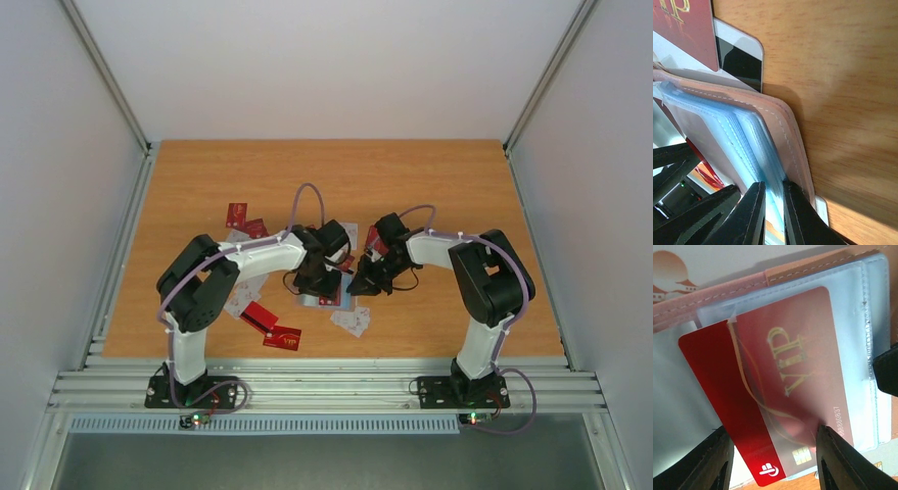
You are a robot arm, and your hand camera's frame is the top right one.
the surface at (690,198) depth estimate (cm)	43.6
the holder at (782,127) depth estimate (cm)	6.5
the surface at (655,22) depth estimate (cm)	7.7
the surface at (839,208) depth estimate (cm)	8.5
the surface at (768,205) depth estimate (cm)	10.8
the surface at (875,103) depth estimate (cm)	4.2
